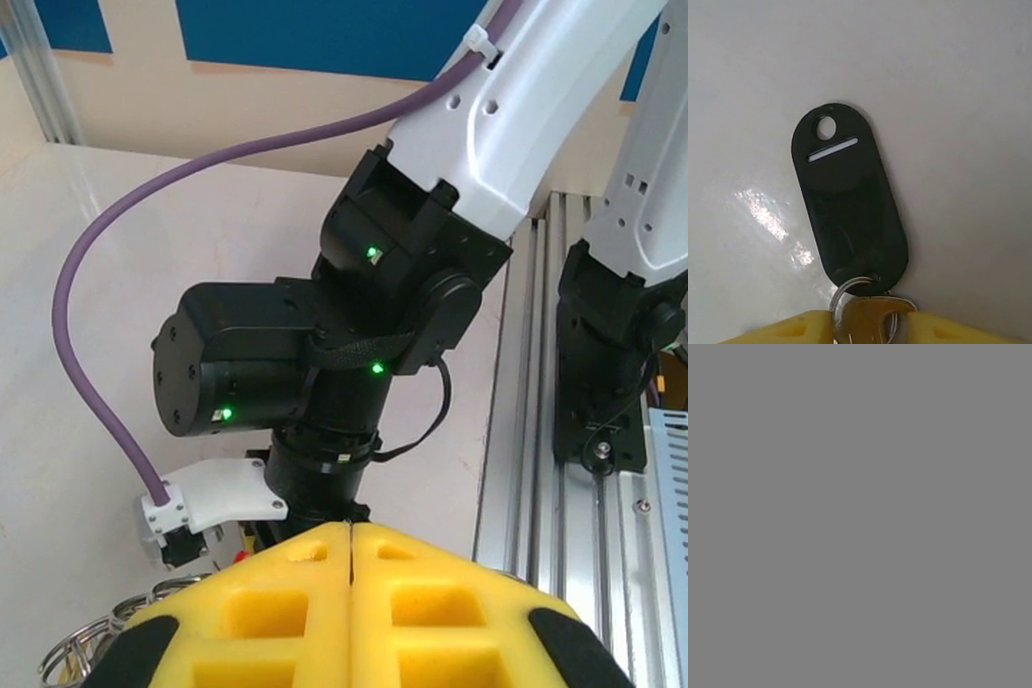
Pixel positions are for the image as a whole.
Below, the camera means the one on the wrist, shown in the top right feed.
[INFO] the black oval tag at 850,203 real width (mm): 22
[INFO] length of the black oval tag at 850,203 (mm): 49
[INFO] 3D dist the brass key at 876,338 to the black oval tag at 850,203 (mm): 33
